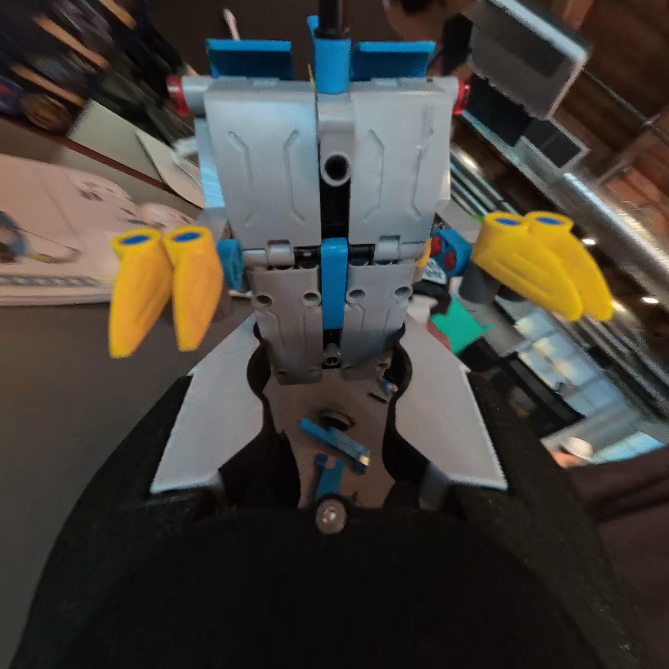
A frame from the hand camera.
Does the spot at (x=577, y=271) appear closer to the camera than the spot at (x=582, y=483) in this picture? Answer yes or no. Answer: yes
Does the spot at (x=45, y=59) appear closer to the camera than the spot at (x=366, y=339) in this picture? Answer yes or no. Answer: no
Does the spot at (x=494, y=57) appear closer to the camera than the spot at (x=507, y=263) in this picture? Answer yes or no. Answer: no
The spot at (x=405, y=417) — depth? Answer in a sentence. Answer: I'd say 0.076 metres.
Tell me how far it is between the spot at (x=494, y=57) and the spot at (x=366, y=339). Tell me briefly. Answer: Around 0.940 metres.
